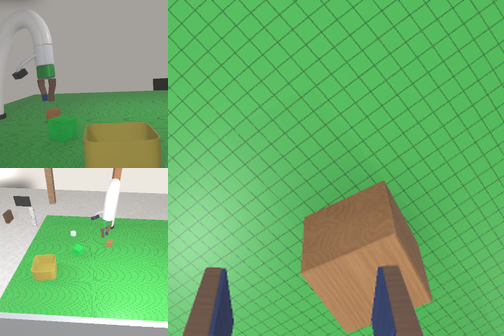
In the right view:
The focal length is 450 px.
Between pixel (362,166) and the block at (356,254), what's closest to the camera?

block at (356,254)

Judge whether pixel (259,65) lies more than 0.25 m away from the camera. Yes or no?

No.

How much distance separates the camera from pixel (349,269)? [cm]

18.5

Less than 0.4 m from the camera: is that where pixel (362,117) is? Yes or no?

Yes.

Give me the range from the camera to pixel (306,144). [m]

0.206

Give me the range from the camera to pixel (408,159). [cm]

21.1

